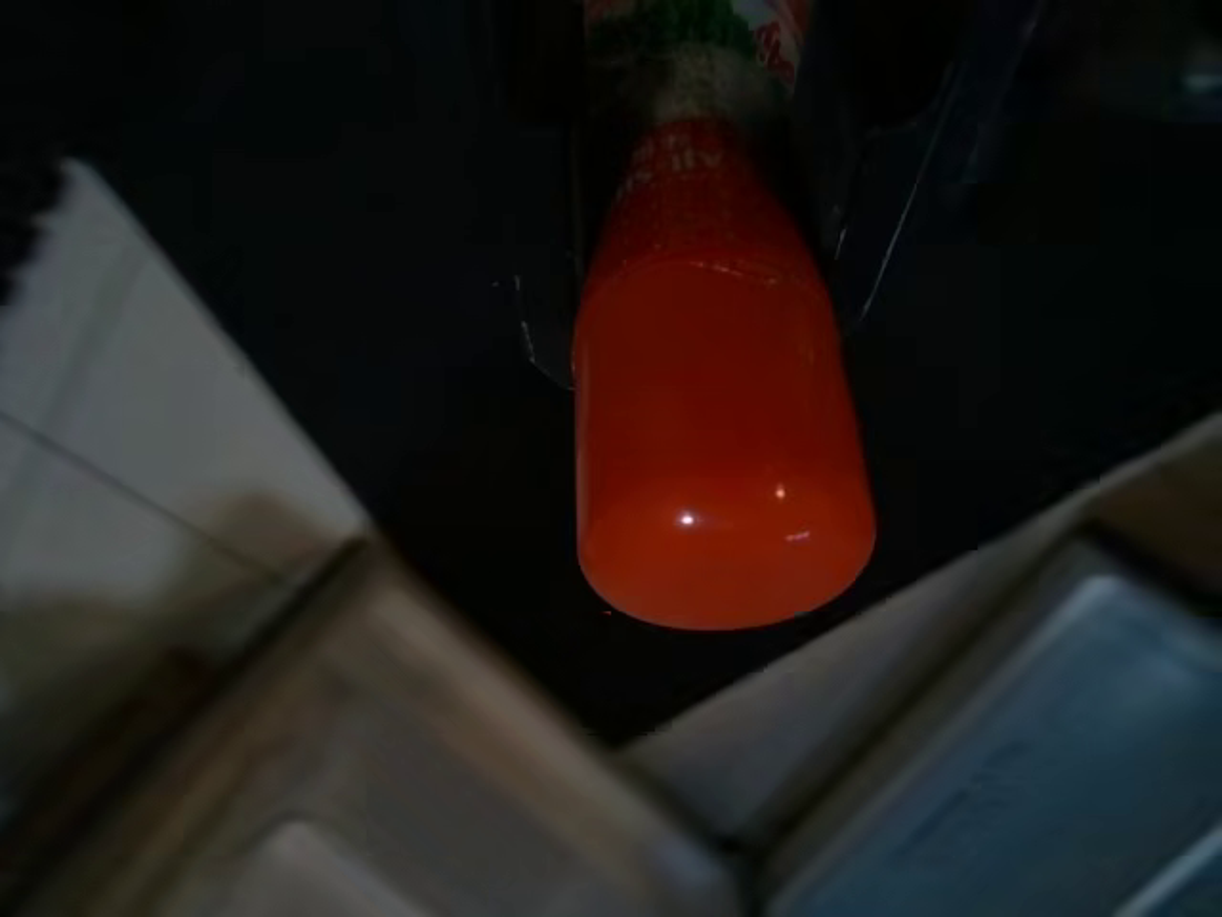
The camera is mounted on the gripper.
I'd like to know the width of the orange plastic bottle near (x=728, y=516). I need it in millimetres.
24mm
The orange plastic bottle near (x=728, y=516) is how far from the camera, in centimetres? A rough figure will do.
6cm
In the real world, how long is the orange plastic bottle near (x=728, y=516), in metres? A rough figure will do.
0.05m
